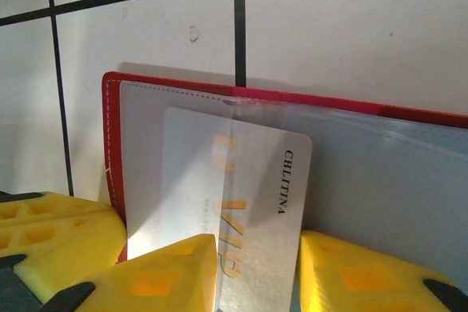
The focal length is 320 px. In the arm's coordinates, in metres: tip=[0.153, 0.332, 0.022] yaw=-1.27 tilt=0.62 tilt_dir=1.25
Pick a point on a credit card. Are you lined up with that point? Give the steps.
Credit card: pixel (233, 178)
Going straight down, the gripper lands at: (258, 247)
Error right in the picture ~ -0.009 m
Error up in the picture ~ 0.019 m
Picture right, in the arm's axes = (cos(yaw), sin(yaw)) = (cos(-1.27), sin(-1.27)) = (0.296, -0.955)
Picture up, in the arm's axes = (-sin(yaw), cos(yaw)) = (0.955, 0.296)
Move = error right * picture right + error up * picture up = -0.009 * (0.296, -0.955) + 0.019 * (0.955, 0.296) = (0.015, 0.014) m
Goal = tip + move = (0.153, 0.332) + (0.015, 0.014) = (0.168, 0.346) m
Length of the move = sqrt(0.015**2 + 0.014**2) = 0.021 m
Lined up (within 0.02 m)? 0.021 >= 0.02, so no
